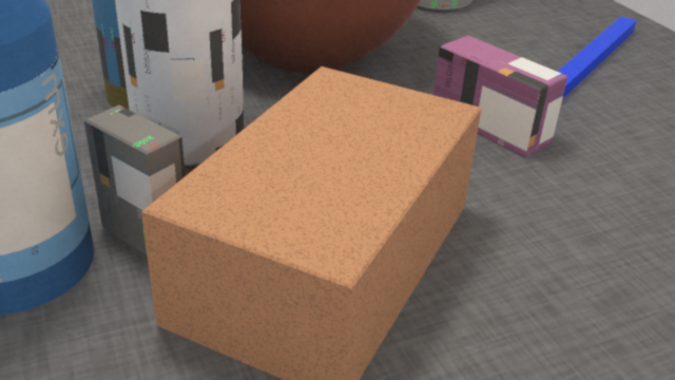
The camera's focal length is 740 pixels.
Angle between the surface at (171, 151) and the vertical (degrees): 0
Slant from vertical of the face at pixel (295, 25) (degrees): 19
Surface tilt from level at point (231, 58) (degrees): 90
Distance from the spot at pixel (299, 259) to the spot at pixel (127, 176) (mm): 93
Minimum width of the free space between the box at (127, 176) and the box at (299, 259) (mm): 16
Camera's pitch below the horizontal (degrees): 35
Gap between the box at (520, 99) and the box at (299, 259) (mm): 57
